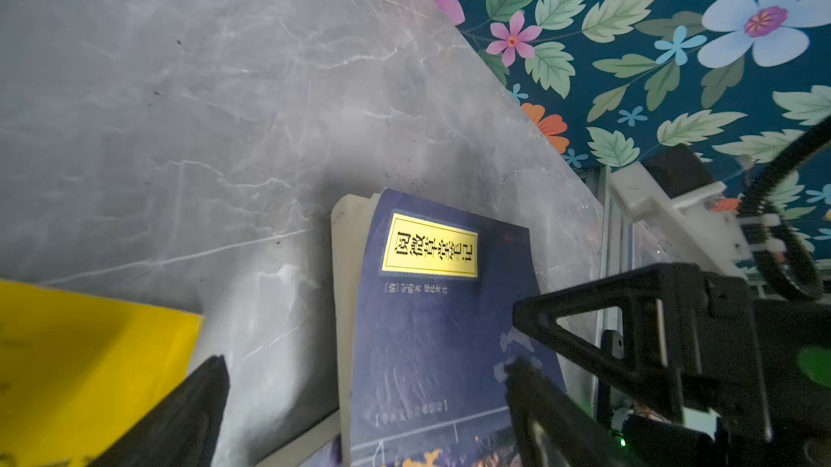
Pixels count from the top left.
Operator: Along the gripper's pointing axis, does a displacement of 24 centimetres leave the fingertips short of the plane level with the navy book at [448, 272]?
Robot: No
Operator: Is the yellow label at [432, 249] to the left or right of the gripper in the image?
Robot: Right
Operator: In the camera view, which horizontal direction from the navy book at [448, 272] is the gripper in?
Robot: Left
